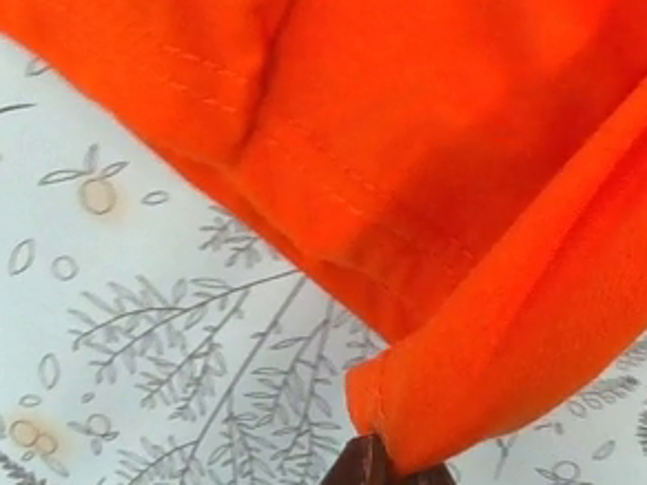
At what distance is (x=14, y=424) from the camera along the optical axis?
241 millimetres

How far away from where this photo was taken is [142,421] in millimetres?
228

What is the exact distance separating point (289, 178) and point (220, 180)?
0.02 meters

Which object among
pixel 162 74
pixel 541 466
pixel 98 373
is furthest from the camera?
pixel 98 373

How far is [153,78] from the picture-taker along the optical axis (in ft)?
0.58

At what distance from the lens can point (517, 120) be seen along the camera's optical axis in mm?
163

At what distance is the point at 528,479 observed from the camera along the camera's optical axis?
20.1cm

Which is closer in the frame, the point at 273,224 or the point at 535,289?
the point at 535,289

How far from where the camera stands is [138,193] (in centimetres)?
20.3

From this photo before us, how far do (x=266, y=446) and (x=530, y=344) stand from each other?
0.10 meters

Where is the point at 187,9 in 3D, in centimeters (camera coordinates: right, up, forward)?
(-2.5, 4.3, 17.2)

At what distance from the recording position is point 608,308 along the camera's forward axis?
0.14 m

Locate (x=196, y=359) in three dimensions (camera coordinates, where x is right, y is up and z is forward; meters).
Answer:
(-0.031, -0.029, 0.215)

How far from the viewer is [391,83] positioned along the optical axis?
6.58 inches

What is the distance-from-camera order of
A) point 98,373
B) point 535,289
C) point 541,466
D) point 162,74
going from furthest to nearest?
1. point 98,373
2. point 541,466
3. point 162,74
4. point 535,289

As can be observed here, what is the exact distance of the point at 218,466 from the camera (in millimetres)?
227

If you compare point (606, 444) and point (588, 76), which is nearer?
point (588, 76)

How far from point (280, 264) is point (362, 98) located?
0.154ft

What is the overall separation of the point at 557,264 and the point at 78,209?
0.12m

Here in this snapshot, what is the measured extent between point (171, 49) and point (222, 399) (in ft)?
0.28

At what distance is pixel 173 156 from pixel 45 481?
0.372 feet

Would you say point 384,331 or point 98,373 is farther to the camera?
point 98,373

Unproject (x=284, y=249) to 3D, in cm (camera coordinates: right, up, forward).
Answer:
(-0.8, -0.2, 19.2)
